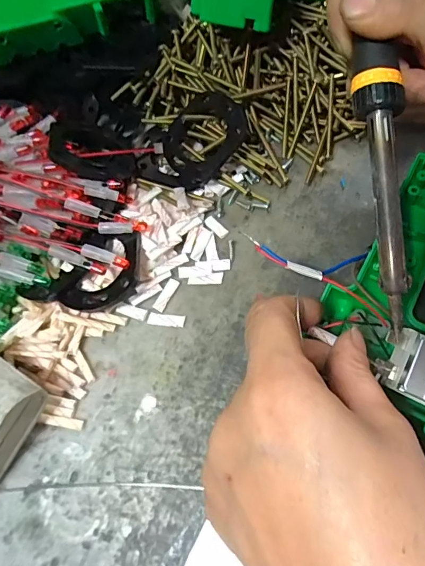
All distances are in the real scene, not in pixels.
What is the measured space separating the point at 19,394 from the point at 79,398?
0.036 m

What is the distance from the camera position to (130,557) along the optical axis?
219 millimetres

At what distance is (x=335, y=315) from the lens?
22.9 cm

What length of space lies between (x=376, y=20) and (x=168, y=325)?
0.191 metres

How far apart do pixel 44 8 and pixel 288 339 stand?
0.268 meters

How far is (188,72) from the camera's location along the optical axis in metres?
0.287

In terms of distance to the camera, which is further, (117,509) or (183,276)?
(183,276)

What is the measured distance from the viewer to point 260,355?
144 millimetres

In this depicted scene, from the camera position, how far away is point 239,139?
263mm

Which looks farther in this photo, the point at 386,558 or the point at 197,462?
the point at 197,462

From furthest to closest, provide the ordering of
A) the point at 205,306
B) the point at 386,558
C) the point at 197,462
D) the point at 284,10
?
the point at 284,10, the point at 205,306, the point at 197,462, the point at 386,558

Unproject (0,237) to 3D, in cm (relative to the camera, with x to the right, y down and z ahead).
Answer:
(-11.3, -2.9, 26.5)

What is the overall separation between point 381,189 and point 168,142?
6.21 inches

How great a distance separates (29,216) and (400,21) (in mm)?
221

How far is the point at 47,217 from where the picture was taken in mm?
262

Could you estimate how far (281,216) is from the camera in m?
0.271

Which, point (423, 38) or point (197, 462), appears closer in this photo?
point (423, 38)

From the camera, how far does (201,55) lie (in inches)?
11.52

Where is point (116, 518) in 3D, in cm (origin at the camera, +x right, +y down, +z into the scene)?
(-4.1, 11.1, 22.7)

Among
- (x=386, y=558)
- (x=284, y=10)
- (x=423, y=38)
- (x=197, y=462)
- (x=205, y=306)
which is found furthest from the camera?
(x=284, y=10)

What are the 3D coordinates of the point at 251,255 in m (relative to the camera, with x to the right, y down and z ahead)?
(0.029, -0.020, 0.265)

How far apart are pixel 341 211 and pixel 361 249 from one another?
31mm

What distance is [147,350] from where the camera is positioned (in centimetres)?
25.6
